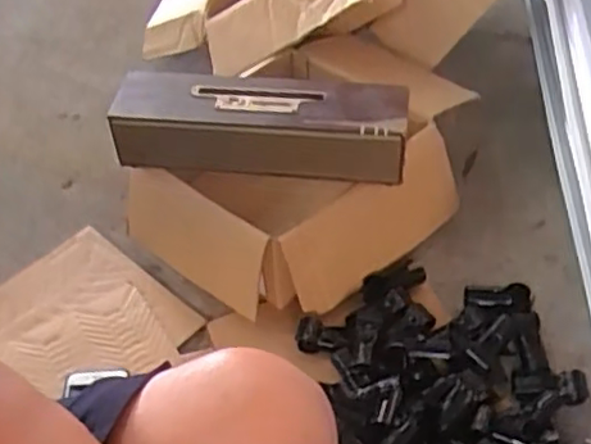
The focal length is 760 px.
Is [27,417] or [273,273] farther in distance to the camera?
[273,273]

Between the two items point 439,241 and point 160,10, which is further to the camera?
point 160,10

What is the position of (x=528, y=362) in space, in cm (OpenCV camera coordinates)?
(29.4, 17.7, 96.1)

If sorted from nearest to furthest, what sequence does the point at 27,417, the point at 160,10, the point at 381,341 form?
the point at 27,417
the point at 381,341
the point at 160,10

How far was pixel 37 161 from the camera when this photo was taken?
4.517ft

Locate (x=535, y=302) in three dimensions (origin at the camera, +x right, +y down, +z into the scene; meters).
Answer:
(0.307, 0.103, 0.979)

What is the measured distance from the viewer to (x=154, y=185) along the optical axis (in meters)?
1.071

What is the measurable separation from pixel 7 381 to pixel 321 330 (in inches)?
22.69

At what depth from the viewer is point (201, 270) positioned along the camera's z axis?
3.399 ft

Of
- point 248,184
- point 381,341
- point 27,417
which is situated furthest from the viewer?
point 248,184

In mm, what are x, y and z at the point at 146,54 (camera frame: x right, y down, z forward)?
(-314, -353, 1585)

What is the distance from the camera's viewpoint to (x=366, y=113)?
962 millimetres

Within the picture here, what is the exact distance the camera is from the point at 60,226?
1.209 m

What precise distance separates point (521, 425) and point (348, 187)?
364 millimetres

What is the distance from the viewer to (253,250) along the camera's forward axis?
37.47 inches

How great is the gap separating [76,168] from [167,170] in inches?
13.08

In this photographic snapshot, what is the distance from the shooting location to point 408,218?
1.049 m

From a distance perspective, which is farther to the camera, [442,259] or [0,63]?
[0,63]

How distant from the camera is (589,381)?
919mm

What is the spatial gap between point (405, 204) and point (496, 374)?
0.263 metres

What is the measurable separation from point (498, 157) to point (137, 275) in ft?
1.904

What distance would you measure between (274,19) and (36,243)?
1.788 feet

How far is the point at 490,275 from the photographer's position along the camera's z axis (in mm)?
1045
